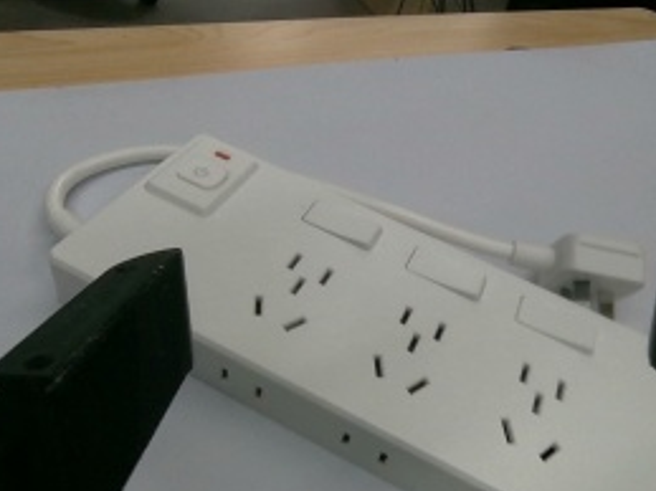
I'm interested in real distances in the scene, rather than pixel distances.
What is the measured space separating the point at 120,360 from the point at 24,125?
0.756ft

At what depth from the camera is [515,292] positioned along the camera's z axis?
0.205 meters

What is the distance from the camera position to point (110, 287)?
0.084 metres

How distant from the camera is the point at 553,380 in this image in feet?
0.594

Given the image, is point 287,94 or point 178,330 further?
point 287,94

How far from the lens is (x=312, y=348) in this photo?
0.176 meters

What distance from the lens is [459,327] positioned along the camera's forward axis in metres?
0.190

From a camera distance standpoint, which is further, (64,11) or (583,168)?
(64,11)

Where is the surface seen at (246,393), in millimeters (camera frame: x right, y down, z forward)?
(-26, 48, 181)

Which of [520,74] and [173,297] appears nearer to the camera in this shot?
[173,297]

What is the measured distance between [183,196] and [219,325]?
57 millimetres

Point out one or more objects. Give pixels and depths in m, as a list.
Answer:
- power strip [383,355]: 0.178 m

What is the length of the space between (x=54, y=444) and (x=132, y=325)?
2.0 cm

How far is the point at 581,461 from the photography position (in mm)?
163

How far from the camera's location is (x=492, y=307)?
0.198 m

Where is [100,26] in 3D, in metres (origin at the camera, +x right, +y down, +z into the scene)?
(-0.632, -0.610, 1.562)

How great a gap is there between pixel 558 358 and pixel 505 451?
0.143 ft

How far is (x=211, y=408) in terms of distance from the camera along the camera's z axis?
184 millimetres
